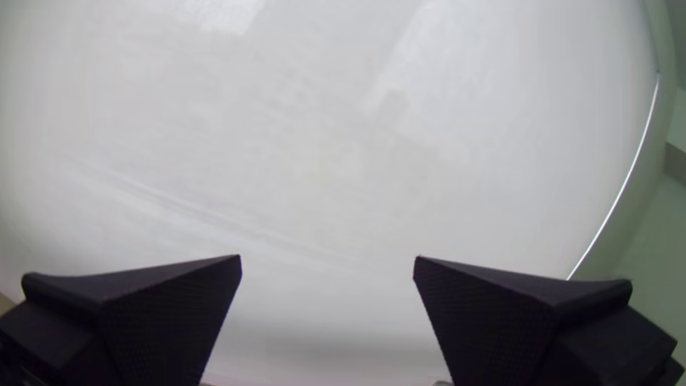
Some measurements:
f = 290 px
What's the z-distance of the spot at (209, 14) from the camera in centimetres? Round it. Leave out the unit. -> 21
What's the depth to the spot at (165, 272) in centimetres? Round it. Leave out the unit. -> 6
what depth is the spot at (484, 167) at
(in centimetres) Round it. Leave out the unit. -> 39
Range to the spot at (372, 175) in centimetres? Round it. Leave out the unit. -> 34
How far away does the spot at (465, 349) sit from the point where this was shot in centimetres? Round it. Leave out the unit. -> 7
